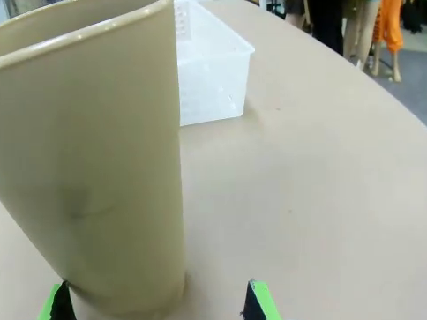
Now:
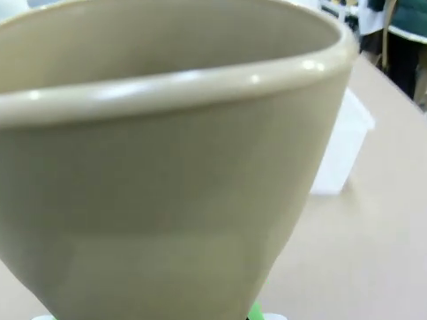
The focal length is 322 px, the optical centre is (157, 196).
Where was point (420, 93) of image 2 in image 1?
[349, 44]
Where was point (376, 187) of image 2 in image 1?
[278, 106]
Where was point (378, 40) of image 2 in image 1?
[300, 0]
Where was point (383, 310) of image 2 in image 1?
[293, 193]
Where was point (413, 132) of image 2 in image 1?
[317, 63]
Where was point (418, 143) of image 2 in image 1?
[322, 70]
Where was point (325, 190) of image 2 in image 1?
[229, 116]
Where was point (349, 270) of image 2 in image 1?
[256, 168]
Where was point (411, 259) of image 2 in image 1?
[316, 153]
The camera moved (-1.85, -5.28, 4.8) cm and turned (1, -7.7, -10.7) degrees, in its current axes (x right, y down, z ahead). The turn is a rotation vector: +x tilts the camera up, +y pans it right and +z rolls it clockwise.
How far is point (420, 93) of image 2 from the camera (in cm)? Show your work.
Match in image 1: (349, 44)
Lens distortion: too large to triangulate
Depth by eye ≈ 152.6 cm
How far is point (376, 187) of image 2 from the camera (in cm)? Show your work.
Match in image 1: (278, 106)
Lens distortion: too large to triangulate
Depth by eye ≈ 25.3 cm
